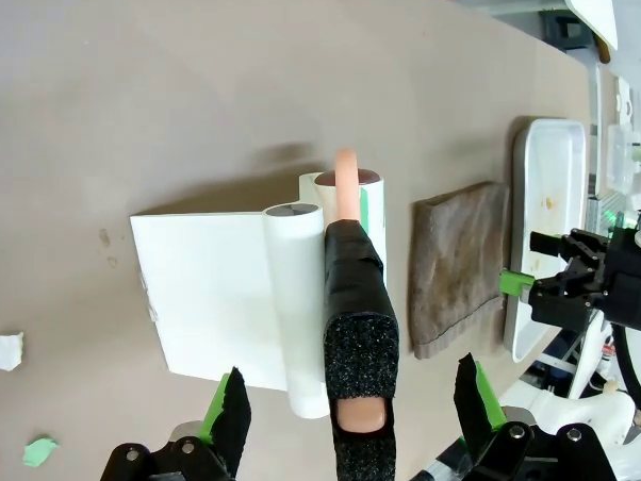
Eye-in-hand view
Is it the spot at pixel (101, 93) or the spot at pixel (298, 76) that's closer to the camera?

spot at pixel (101, 93)

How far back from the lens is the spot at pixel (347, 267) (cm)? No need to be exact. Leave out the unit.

13

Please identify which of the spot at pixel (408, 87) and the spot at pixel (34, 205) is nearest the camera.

spot at pixel (34, 205)

